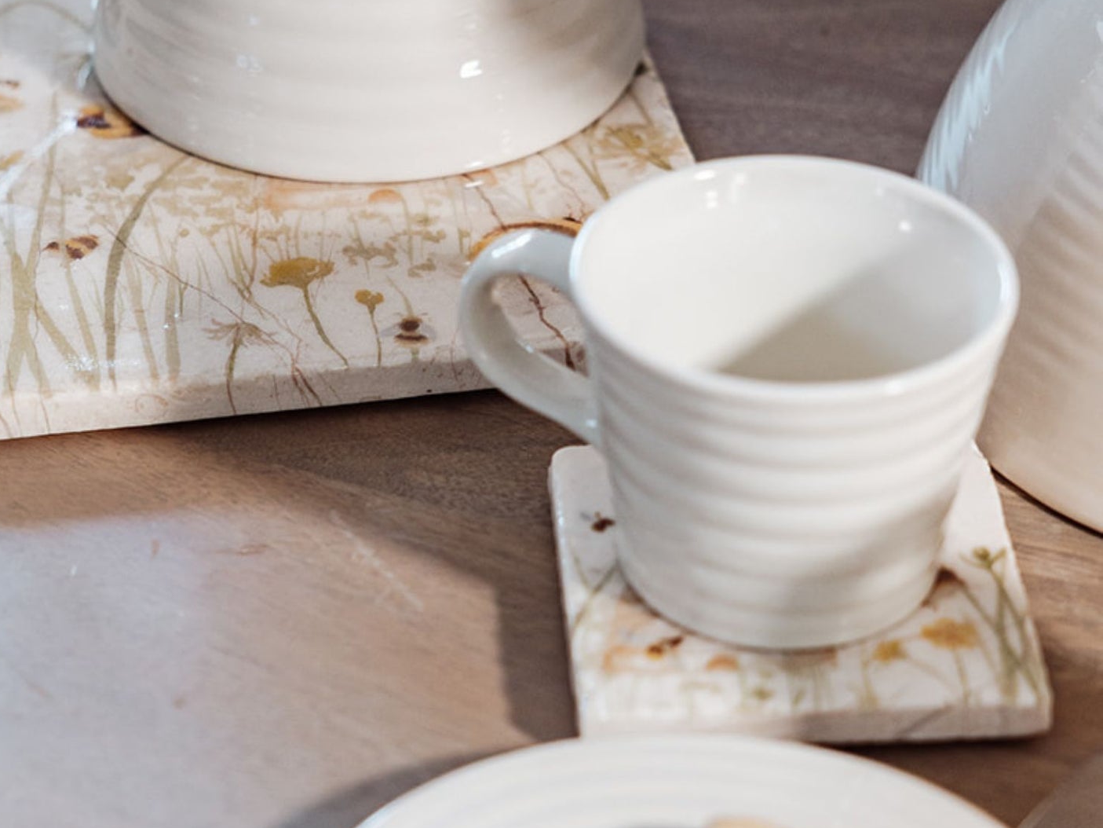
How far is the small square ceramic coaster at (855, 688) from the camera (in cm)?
109.0
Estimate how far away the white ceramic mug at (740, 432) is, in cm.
108.6
